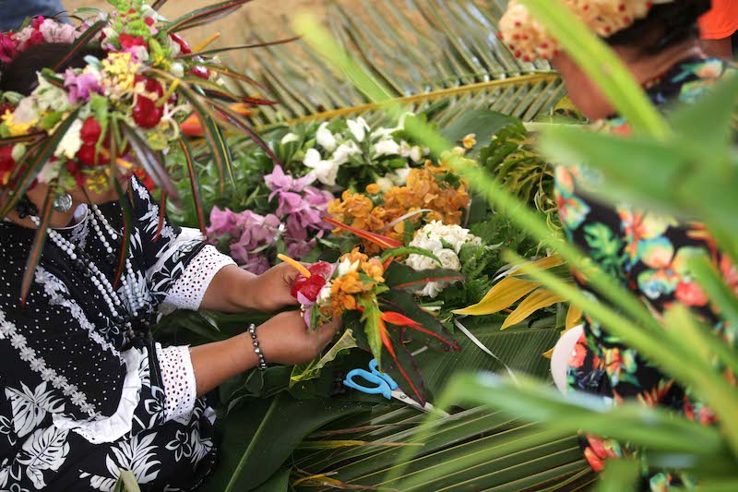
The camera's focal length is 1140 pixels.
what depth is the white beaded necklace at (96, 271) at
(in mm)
The camera is 1837 mm from the white beaded necklace at (96, 271).

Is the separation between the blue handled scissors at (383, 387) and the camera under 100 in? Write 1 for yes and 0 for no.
1

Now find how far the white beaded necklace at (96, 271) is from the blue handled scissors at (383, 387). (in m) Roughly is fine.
About 0.51 m apart.

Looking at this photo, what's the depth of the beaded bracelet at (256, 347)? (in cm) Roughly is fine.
Maybe 181 cm.

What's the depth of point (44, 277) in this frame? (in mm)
Somewhere near 1716 mm.

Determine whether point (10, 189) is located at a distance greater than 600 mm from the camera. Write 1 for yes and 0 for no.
1

